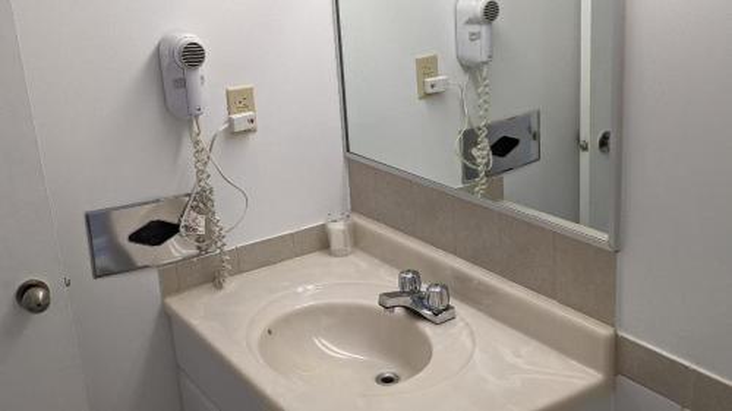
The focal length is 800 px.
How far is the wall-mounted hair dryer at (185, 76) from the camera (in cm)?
174.8
